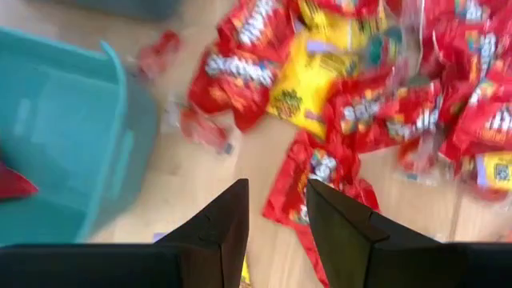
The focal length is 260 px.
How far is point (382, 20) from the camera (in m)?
0.21
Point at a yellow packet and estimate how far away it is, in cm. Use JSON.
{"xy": [493, 162], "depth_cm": 19.7}
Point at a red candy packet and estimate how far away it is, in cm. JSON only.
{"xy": [235, 77], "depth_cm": 20.2}
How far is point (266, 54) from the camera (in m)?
0.21
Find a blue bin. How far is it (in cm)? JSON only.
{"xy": [78, 108], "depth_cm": 22.9}
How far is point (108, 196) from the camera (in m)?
0.17
